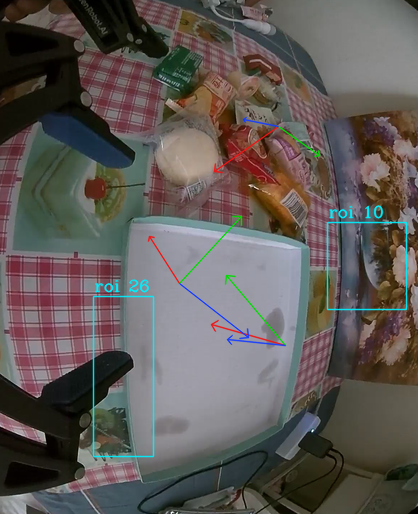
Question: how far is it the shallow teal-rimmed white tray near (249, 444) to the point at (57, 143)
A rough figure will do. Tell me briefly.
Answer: Roughly 17 inches in a straight line.

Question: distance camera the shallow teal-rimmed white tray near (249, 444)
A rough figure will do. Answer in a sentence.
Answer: I'd estimate 9 inches.

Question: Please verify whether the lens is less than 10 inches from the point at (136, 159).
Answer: yes

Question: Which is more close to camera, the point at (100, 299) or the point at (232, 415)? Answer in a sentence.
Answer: That's the point at (100, 299).

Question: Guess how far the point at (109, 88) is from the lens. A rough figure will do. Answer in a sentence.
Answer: It's roughly 7 inches from the lens.

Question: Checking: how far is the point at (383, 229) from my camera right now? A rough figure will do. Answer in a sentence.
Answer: The depth is 13 inches.

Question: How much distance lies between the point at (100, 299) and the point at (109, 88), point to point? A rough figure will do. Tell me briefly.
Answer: 9 inches

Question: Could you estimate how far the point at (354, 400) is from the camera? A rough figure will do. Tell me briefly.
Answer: 16 inches.

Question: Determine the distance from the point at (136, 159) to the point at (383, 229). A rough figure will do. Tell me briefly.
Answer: ~17 inches

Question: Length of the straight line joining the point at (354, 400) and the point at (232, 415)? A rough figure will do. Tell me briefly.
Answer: Just about 17 inches.

